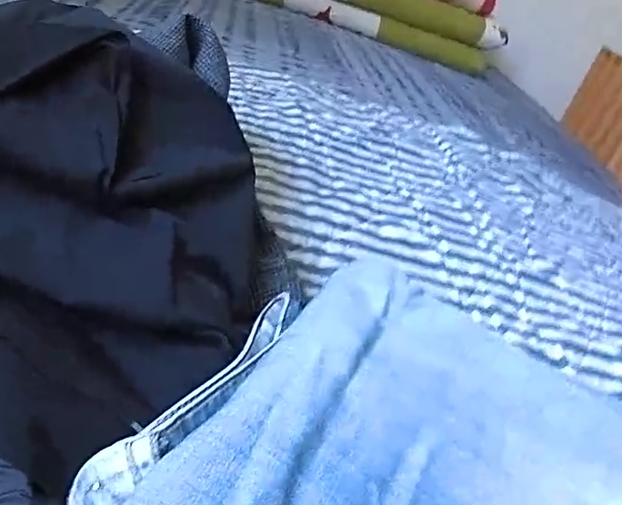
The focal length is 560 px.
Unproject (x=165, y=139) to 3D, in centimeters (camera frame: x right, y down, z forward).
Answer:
(-6.9, -5.7, 26.2)

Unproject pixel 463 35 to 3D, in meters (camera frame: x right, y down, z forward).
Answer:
(0.378, -0.560, 1.304)

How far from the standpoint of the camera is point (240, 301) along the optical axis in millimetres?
244

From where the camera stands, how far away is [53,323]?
198 mm

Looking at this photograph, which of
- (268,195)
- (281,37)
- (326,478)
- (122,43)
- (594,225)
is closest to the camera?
(326,478)

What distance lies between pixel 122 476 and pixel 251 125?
1.345 feet

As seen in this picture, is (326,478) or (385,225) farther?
(385,225)

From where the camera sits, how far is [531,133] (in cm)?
107.8

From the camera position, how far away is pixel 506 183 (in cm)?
66.7

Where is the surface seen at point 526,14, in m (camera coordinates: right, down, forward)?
(0.687, -0.799, 1.606)

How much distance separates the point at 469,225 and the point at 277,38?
0.588 meters

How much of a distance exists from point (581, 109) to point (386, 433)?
1.442m

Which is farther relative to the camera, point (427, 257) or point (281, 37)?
point (281, 37)

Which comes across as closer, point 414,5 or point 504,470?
point 504,470

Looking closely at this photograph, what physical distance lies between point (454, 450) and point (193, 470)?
0.123 metres

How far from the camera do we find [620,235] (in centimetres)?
73.3

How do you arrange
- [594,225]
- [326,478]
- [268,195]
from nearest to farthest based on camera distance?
1. [326,478]
2. [268,195]
3. [594,225]

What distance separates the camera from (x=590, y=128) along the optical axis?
1325 mm

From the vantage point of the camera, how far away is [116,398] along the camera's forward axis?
0.638 ft

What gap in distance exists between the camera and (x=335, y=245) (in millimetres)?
395

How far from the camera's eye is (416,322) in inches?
11.93

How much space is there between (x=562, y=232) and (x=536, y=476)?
1.447ft

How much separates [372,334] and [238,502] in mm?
127
